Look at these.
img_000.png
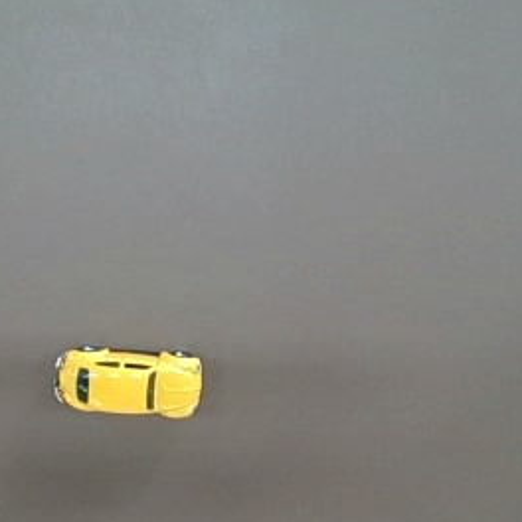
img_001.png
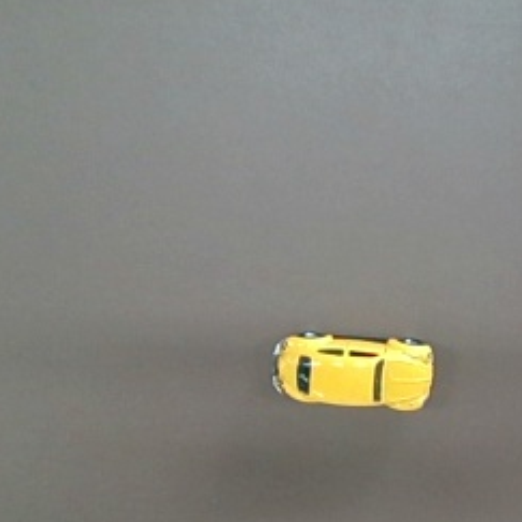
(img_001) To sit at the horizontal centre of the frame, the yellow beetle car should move left.
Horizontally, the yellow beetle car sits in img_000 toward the left.
